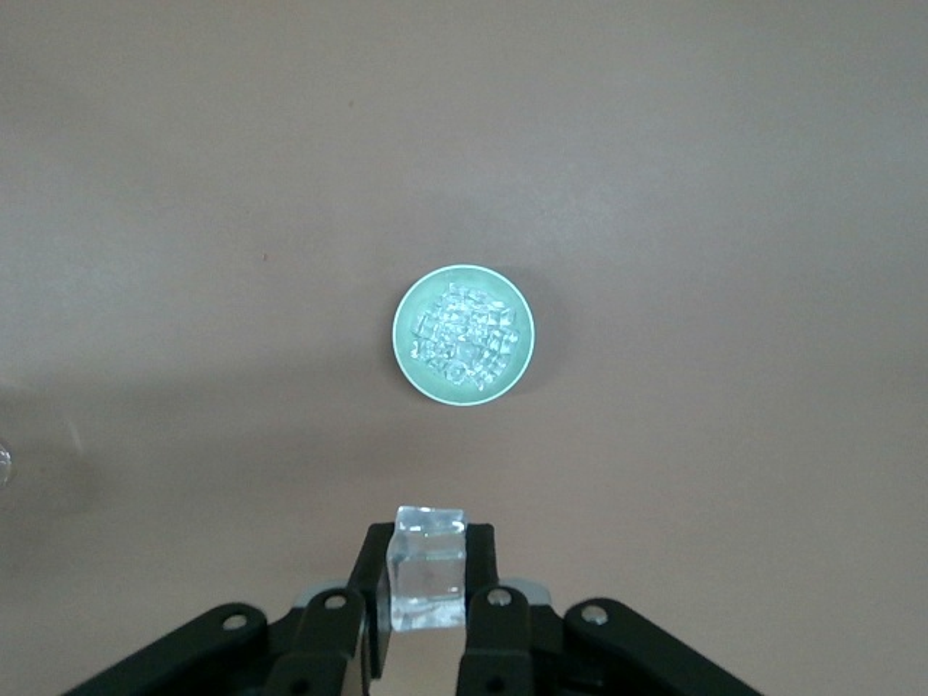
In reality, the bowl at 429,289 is 13 cm wide.
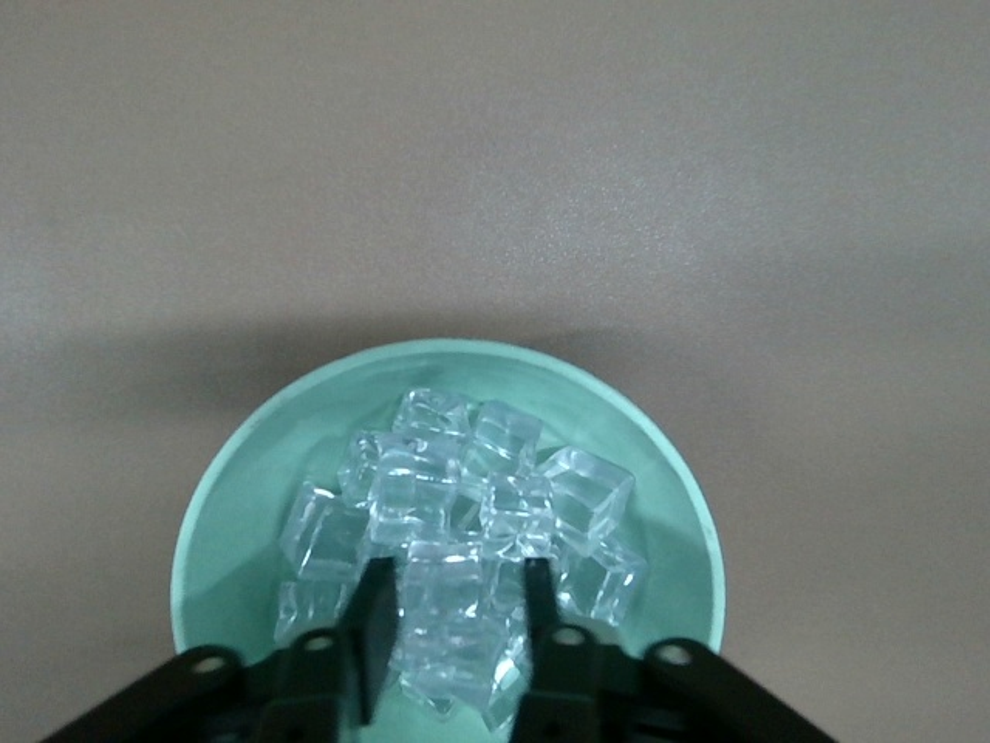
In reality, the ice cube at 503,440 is 2 cm wide.
